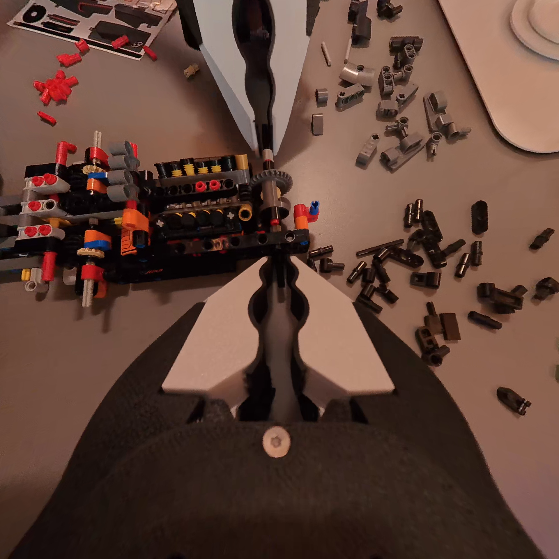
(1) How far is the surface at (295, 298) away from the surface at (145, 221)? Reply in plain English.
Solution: The segment joining the surface at (295, 298) and the surface at (145, 221) has a length of 9.0 cm.
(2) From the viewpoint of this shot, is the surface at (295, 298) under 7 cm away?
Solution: no
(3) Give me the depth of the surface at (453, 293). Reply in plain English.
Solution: Along the camera's viewing axis, the surface at (453, 293) is 14.8 cm out.
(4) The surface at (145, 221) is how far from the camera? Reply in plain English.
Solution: Looking through the camera, the surface at (145, 221) is about 12.5 cm away.
